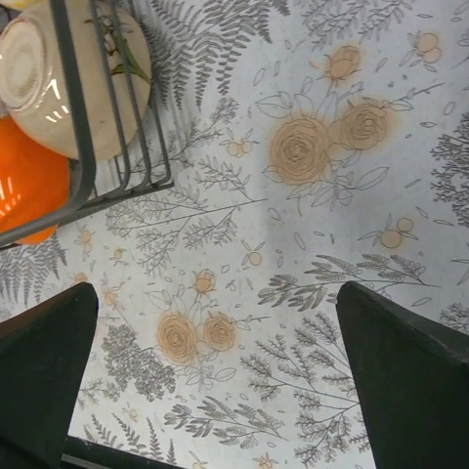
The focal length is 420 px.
> On screen, must the orange bowl located at column 6, row 175 move down or up to reach the beige bowl located at column 26, row 63?
up
> Is the gripper positioned right of where the orange bowl located at column 6, row 175 is? True or false?
true
> The gripper should back off from the beige bowl located at column 26, row 63; which way should it move sideways?
right
